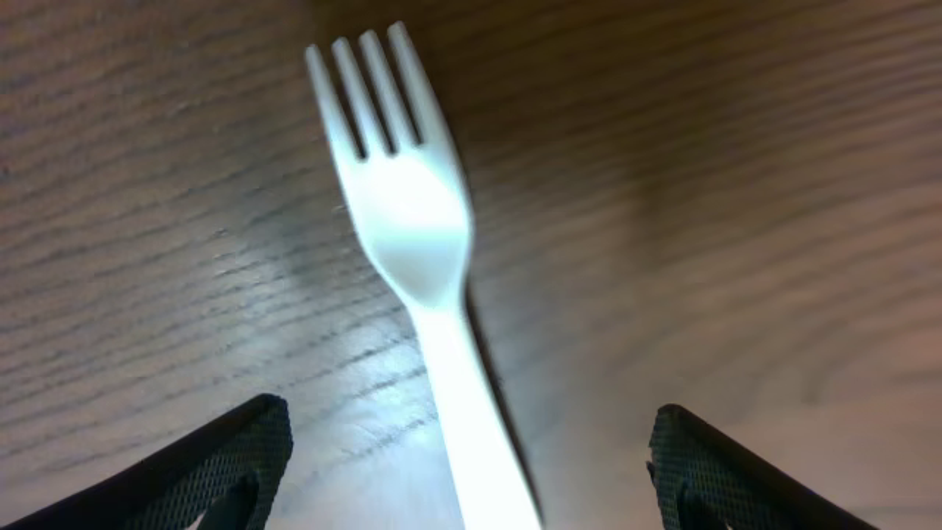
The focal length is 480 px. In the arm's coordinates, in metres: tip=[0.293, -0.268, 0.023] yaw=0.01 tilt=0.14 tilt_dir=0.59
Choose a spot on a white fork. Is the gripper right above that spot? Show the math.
White fork: pixel (414, 221)
Where the gripper would land: (453, 357)
Gap right in the picture ≈ -0.009 m
Gap up in the picture ≈ 0.036 m
Picture right, in the arm's axes = (cos(yaw), sin(yaw)) = (cos(0.01), sin(0.01)) = (1.000, 0.010)
Picture up, in the arm's axes = (-sin(yaw), cos(yaw)) = (-0.010, 1.000)
Move = gap right × picture right + gap up × picture up = -0.009 × (1.000, 0.010) + 0.036 × (-0.010, 1.000) = (-0.009, 0.036) m
New position = tip + move = (0.293, -0.268) + (-0.009, 0.036) = (0.284, -0.232) m
Length of the move = √((-0.009)² + 0.036²) = 0.037 m
Lined up (within 0.02 m)? 0.037 ≥ 0.02, so no
